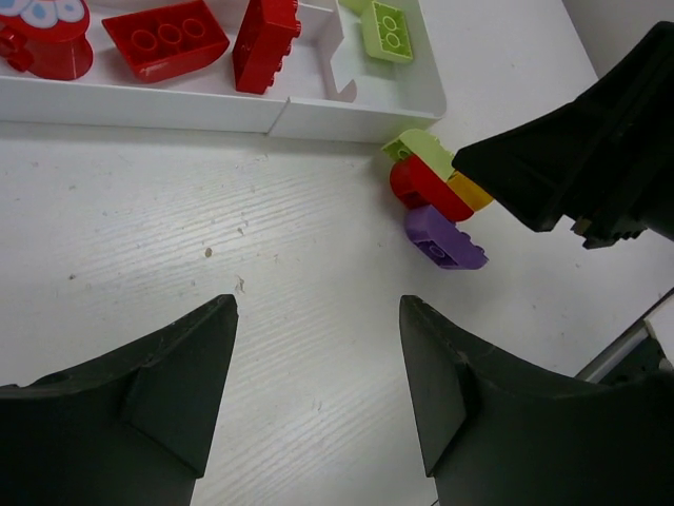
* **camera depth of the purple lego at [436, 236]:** 29.2 centimetres
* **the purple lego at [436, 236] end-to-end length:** 6.3 centimetres
